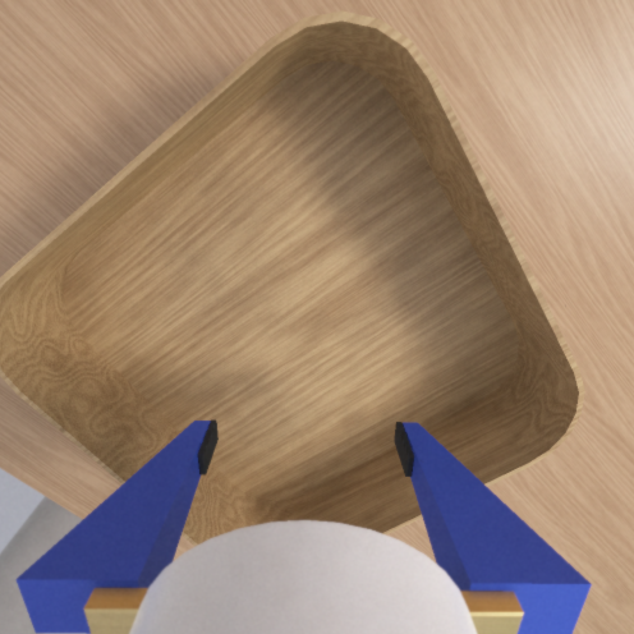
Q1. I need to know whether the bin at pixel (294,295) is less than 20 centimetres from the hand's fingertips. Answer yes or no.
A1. Yes

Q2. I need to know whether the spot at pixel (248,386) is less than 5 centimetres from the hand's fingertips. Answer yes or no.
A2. No

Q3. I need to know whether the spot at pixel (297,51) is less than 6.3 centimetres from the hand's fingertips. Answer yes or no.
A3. No

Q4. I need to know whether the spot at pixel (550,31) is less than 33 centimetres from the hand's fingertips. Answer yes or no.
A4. Yes

